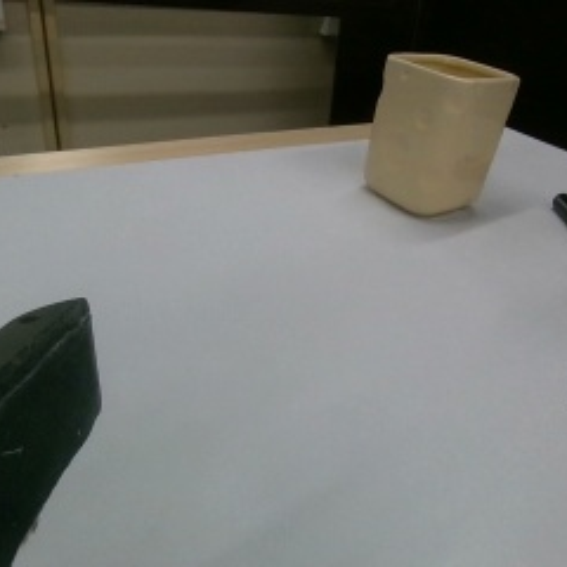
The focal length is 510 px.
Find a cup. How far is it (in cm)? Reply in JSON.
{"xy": [447, 98], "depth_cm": 35.6}
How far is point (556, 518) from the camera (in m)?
0.198
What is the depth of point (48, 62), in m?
1.328
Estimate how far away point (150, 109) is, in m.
1.568
